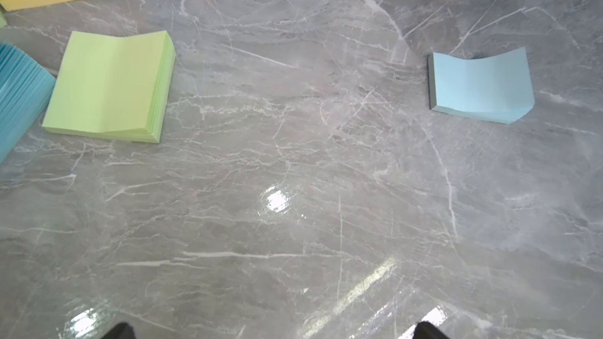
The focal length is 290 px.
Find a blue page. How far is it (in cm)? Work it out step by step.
Location: (480, 88)
Opposite edges: (480, 58), (483, 119)
Span in pixels = sqrt((483 - 480)^2 + (119 - 58)^2) = 61 px
Real span: about 5.5 cm
Depth = focal length * real span / span in pixels = 290 * 5.5 / 61 = 26.1 cm
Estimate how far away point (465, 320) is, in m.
0.212
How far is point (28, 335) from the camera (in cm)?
17.4
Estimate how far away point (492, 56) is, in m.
0.288
